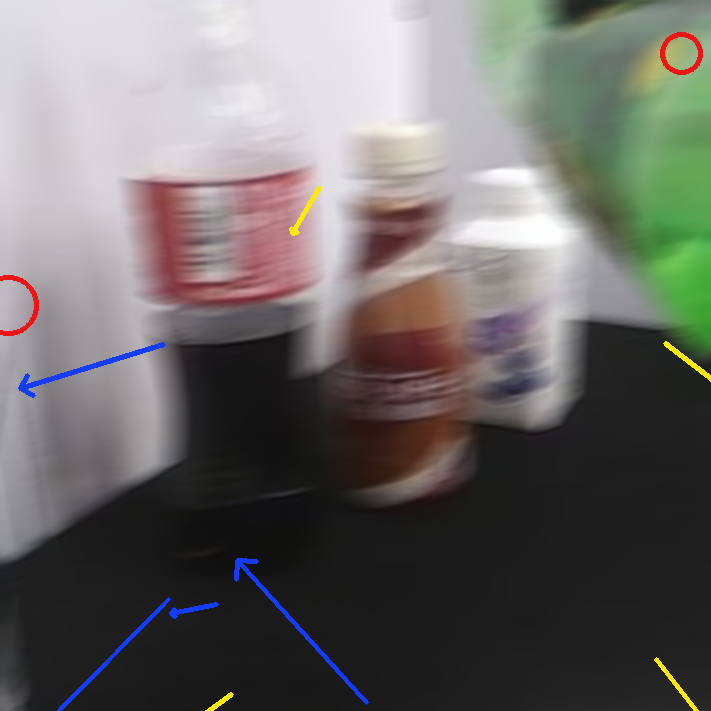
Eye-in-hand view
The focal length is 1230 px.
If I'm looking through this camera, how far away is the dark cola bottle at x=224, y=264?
0.448 metres.
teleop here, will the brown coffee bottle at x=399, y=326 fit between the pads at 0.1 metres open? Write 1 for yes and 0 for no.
1
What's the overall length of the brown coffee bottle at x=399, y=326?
0.161 metres.
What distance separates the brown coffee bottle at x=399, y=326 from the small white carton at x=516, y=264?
0.116 metres.
